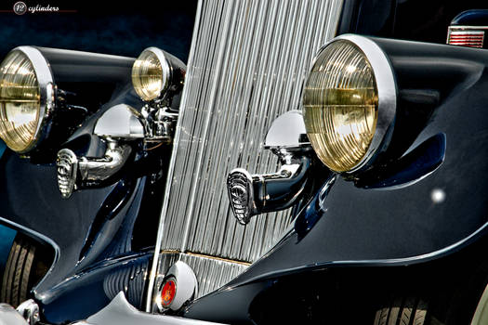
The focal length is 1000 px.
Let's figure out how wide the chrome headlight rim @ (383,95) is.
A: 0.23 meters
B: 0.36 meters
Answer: A
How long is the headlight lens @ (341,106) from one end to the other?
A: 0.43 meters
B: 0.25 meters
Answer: B
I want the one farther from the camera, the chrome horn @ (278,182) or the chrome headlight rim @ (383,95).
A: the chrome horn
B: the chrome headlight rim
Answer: A
